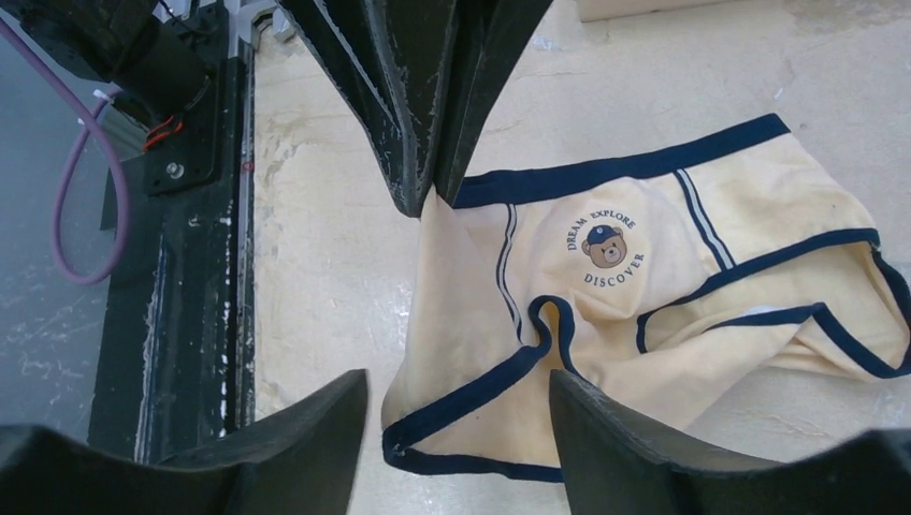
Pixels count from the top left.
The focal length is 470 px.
The lateral move that lines the hand up with the underwear is 111 mm right.
